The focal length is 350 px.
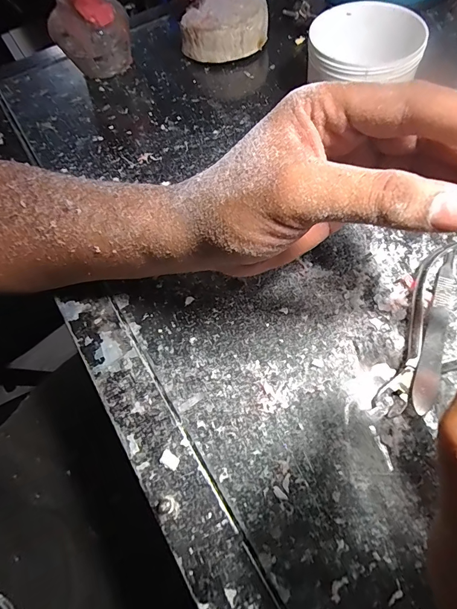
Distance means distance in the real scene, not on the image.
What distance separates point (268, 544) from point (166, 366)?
0.357ft

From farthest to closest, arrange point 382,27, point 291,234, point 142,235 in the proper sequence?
point 382,27
point 142,235
point 291,234

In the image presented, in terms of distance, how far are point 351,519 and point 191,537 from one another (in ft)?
0.269

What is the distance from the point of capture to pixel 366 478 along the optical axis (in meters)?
0.193

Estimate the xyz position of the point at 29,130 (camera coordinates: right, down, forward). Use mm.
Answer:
(-195, -172, 348)

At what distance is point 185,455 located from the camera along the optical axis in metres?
0.212

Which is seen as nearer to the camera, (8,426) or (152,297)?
(152,297)

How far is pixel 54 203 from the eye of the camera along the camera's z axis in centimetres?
19.9

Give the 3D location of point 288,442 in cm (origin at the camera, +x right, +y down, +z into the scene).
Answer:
(3.5, 7.6, 20.4)

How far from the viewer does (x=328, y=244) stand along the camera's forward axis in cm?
25.1

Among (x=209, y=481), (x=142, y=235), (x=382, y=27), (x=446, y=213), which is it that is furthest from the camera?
(x=382, y=27)

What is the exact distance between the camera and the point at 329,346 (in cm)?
22.2

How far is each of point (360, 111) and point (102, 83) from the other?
33.9 cm

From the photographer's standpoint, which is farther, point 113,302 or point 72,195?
point 113,302

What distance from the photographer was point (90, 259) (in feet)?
0.661

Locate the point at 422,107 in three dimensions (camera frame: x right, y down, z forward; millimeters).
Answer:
(68, -69, 112)

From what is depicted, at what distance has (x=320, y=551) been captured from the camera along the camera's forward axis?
184 mm

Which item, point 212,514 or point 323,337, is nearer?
point 212,514

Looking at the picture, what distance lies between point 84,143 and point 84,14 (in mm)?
117

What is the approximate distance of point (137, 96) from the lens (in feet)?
1.142

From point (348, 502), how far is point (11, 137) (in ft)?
1.372

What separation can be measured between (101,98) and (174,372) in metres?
0.300

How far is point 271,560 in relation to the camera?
0.188 metres
